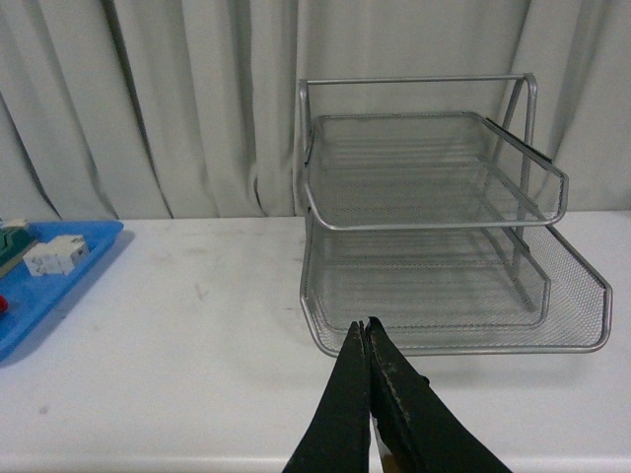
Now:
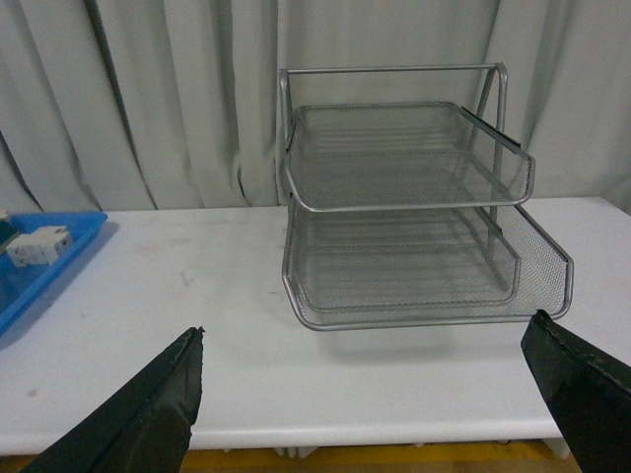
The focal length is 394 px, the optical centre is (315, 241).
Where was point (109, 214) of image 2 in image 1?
[126, 223]
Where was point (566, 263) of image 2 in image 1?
[604, 290]
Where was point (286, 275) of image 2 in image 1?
[304, 297]
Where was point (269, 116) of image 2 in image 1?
[287, 126]
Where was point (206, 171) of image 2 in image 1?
[222, 181]
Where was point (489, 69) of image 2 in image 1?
[517, 80]
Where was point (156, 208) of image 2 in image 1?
[171, 217]
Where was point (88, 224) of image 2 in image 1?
[104, 233]
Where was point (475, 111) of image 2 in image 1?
[501, 123]
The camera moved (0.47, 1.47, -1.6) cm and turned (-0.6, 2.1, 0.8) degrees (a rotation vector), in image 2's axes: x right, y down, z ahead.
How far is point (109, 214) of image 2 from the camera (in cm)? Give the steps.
Same point in image 1: (126, 223)
Lens distortion: small
With the camera's turn undone = (126, 223) rotated by (0.6, -2.1, -0.8) degrees = (108, 221)
Parallax in y = 221 - 214 = 7 px, too small to triangulate
Depth ≈ 74.6 cm
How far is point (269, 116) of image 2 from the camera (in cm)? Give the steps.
Same point in image 1: (287, 126)
Lens distortion: small
With the camera's turn undone = (287, 126) rotated by (0.6, -2.1, -0.8) degrees = (271, 122)
Parallax in y = 122 - 116 = 6 px, too small to triangulate
Depth ≈ 63.5 cm
